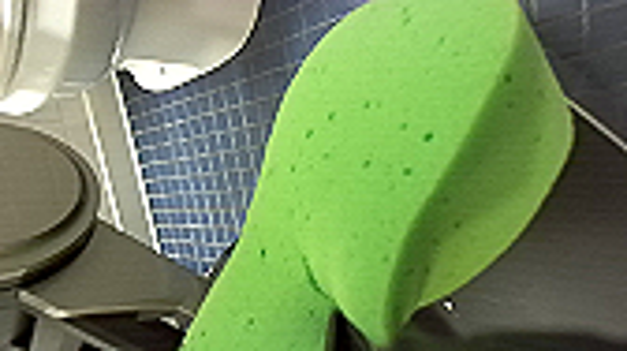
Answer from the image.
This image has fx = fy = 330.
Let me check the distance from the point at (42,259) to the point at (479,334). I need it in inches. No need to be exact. 13 inches
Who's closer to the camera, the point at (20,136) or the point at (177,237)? the point at (20,136)
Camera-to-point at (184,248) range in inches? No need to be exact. 42 inches
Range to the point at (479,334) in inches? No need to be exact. 11 inches
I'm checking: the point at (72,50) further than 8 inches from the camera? yes
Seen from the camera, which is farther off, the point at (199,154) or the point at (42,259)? the point at (199,154)
